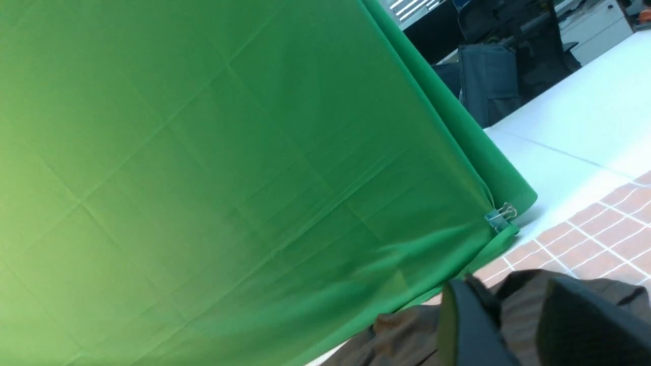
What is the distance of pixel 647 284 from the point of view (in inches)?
15.87

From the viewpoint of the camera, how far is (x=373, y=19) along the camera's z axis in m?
0.571

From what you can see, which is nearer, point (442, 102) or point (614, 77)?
point (442, 102)

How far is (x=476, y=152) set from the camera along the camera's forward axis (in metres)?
0.587

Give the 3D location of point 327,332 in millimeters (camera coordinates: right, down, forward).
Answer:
(4, 205, 655)

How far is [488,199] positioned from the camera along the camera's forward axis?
1.924 feet

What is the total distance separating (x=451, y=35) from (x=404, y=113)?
5.839 ft

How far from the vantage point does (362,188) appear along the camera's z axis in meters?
0.614

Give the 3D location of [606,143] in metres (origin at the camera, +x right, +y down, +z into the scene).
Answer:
(0.403, -0.064, 0.662)

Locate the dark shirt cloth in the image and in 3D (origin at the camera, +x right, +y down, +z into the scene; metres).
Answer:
[518, 305], at (0.204, 0.124, 0.487)

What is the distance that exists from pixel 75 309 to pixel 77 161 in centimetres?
22.9

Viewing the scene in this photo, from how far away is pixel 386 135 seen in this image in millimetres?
596

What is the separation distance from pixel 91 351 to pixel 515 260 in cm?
63.1

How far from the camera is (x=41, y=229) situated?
0.679 m

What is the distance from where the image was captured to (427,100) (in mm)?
578

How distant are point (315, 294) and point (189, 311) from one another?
0.631 feet

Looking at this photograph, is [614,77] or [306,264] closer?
[306,264]
